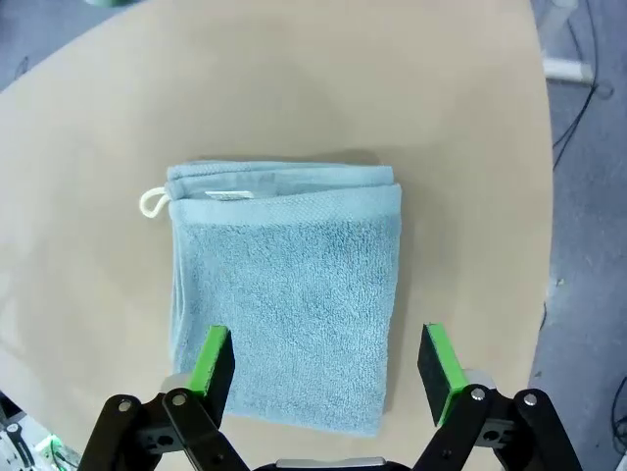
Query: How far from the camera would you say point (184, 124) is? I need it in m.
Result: 0.269 m
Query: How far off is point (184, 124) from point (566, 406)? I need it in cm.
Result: 135.2 cm
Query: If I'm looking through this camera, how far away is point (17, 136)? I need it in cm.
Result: 36.5 cm
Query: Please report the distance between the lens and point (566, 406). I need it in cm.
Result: 92.0 cm
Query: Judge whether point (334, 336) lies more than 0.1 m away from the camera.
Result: Yes
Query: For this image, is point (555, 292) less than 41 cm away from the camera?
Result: No
